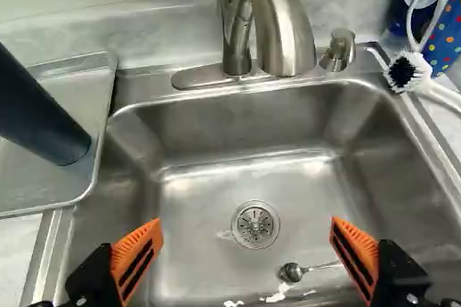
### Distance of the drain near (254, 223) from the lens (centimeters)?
49.8 centimeters

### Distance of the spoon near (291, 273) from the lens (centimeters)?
44.5 centimeters

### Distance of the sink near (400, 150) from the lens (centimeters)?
38.0 centimeters

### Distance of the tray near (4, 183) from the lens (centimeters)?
31.9 centimeters

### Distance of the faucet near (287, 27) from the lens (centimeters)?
17.2 centimeters

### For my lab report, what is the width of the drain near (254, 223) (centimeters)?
11.1 centimeters

